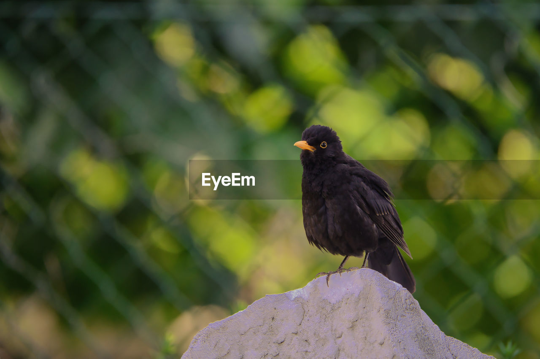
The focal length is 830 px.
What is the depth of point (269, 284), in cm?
150.3
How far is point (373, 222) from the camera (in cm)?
115.3
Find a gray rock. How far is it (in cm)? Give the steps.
Location: (331, 324)
Edges: (193, 339), (491, 357)
Size in pixels = sqrt((491 - 193)^2 + (357 - 339)^2) = 299 px
Real size: about 36.0 cm
Depth = focal length * real size / size in pixels = 830 * 36.0 / 299 = 99.9 cm
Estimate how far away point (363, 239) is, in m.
1.139
